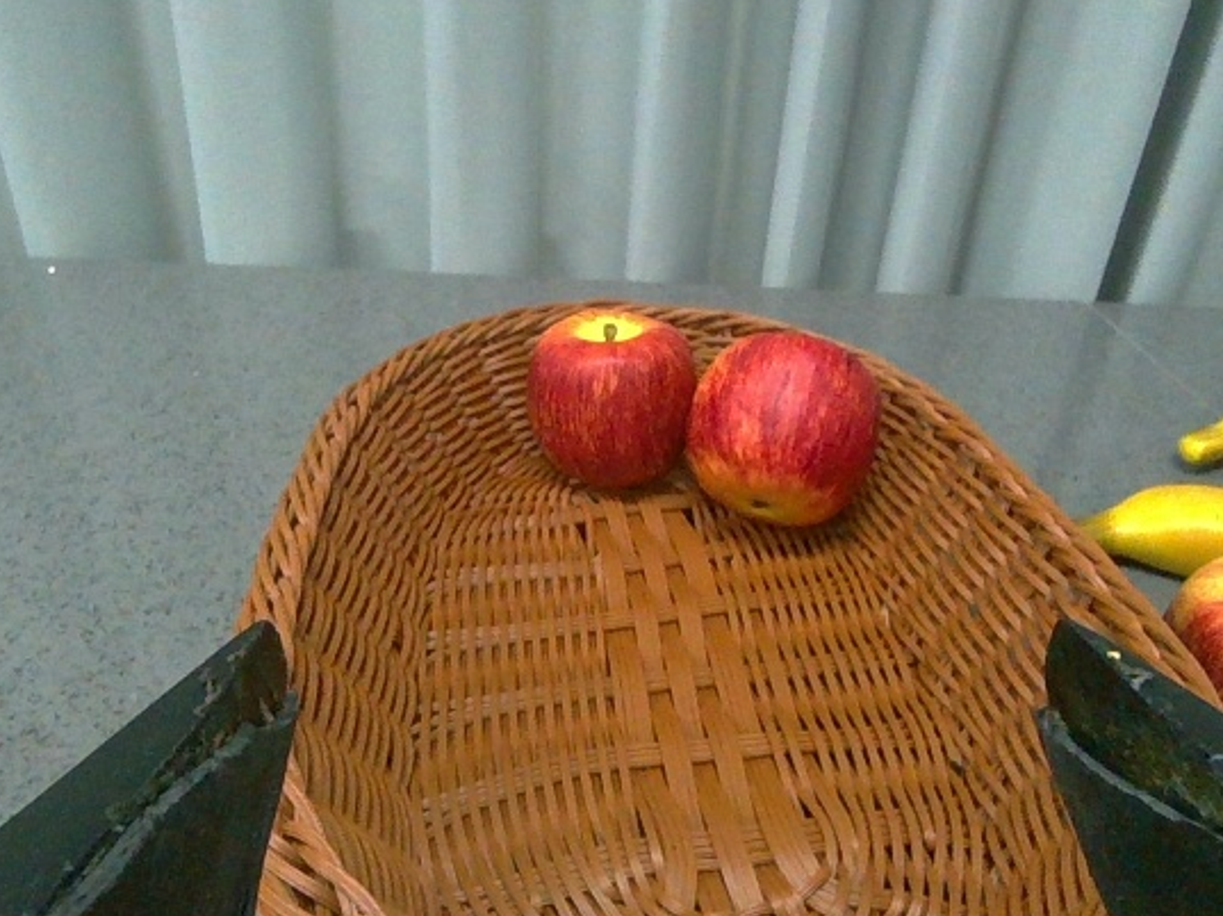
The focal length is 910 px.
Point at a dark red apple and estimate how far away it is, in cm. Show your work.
Location: (611, 374)
Edges: (590, 483), (624, 313)
Size in the image = √((624 - 590)² + (483 - 313)²) = 173 px
Physical size ≈ 6.9 cm
Distance = focal length × physical size / size in the image = 910 × 6.9 / 173 = 36.3 cm
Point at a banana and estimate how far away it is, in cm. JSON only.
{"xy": [1174, 527], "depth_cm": 35.3}
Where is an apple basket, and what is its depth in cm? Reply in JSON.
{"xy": [622, 732], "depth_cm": 26.7}
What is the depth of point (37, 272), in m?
0.63
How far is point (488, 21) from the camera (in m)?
0.57
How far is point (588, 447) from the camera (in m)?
0.34
